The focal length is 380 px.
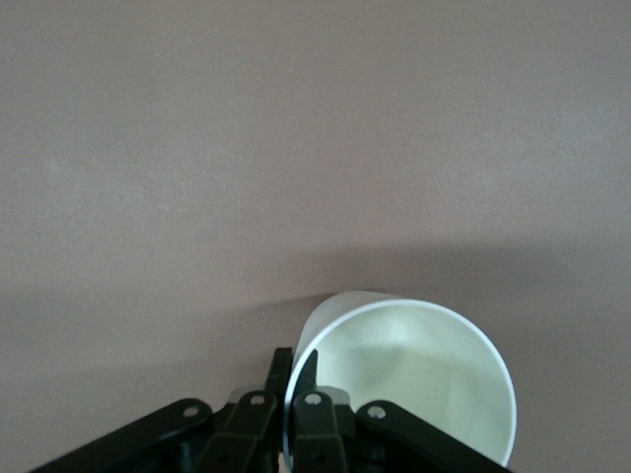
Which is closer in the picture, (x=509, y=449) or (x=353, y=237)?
(x=509, y=449)

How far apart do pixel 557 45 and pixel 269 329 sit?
22.6 cm

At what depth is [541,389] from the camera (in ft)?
0.71

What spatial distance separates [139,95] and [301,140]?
0.295ft

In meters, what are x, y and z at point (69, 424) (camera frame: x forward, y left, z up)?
(0.206, 0.135, -0.100)

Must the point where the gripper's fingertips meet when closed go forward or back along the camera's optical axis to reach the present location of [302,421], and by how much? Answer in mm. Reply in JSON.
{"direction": "back", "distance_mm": 58}

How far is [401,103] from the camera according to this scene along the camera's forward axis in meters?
0.21

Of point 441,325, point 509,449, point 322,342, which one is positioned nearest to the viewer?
point 509,449

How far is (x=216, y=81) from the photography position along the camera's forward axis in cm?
20.5

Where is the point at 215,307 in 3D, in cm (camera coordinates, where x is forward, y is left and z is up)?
(20.8, 5.6, -3.7)

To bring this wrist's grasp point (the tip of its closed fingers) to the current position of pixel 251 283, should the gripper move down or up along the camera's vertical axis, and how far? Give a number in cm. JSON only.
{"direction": "up", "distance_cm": 3.9}

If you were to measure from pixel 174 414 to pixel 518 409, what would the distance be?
0.19 meters

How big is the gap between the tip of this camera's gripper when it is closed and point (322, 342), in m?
0.04

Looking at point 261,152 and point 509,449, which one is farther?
point 261,152

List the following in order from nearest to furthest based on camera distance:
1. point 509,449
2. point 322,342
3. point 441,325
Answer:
point 509,449, point 441,325, point 322,342

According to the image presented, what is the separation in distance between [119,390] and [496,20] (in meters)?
0.29

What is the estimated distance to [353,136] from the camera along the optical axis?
209 millimetres

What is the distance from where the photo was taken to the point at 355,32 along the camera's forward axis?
0.21m

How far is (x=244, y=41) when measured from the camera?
8.08 inches

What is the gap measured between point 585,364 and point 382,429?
0.18 meters

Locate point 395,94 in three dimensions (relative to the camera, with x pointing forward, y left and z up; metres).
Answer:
(0.209, -0.042, 0.081)

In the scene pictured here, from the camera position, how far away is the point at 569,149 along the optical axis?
0.702 feet

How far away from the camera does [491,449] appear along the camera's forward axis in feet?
0.44

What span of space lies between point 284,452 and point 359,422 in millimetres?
30

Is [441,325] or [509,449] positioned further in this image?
[441,325]

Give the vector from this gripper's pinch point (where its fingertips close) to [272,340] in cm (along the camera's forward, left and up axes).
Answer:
(4.5, 1.5, 0.8)

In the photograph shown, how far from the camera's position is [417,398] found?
18.5cm
